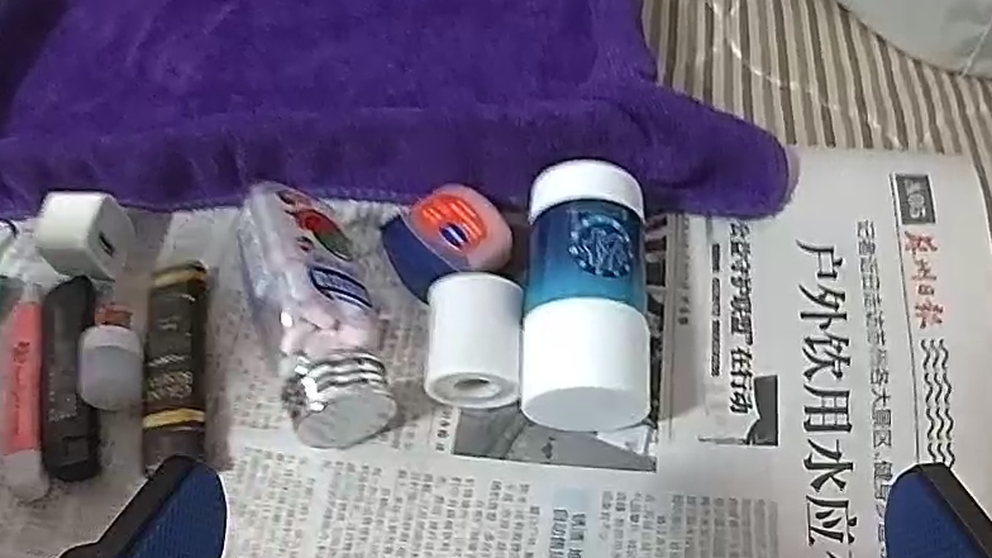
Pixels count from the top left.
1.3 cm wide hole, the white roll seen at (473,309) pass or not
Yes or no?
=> No.
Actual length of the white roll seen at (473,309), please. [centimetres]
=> The real-world length of the white roll seen at (473,309) comes to approximately 3.9 cm.
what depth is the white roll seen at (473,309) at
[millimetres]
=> The depth of the white roll seen at (473,309) is 223 mm.
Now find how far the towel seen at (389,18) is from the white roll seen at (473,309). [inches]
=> The straight-line distance between the white roll seen at (473,309) and the towel seen at (389,18) is 6.6 in.
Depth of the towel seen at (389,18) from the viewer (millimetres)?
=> Along the camera's viewing axis, the towel seen at (389,18) is 330 mm out.
